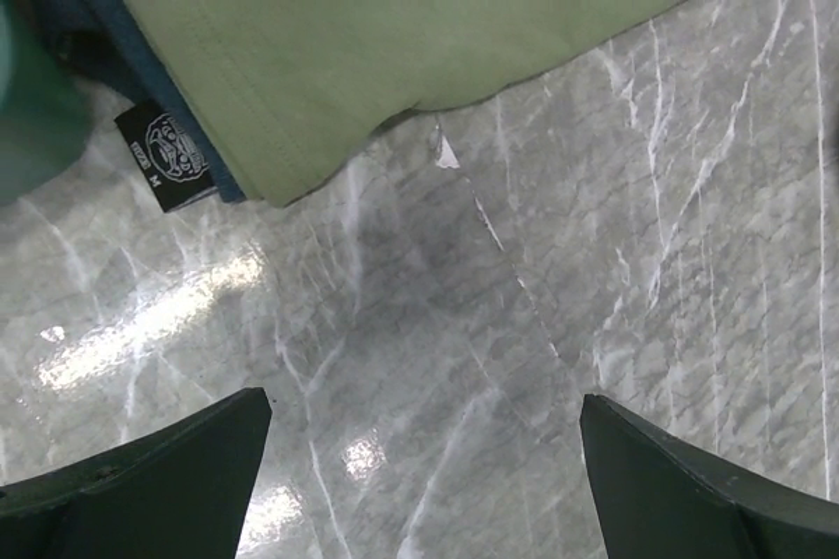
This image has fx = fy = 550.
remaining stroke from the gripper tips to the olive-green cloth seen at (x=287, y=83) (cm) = 13
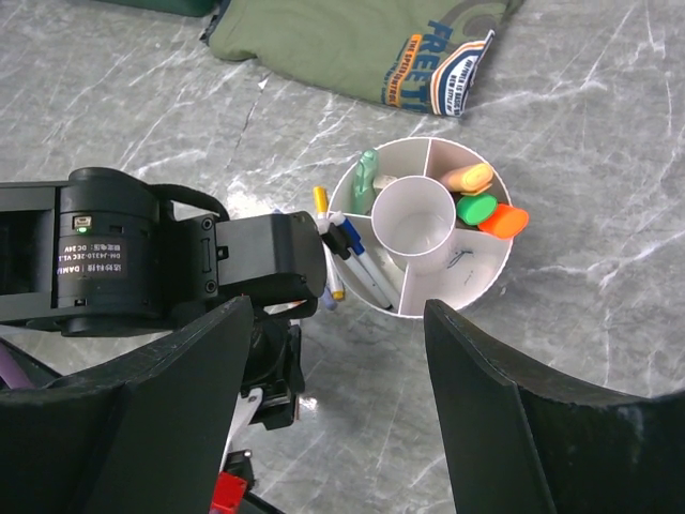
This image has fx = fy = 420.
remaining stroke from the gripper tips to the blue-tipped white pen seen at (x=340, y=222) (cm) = 16
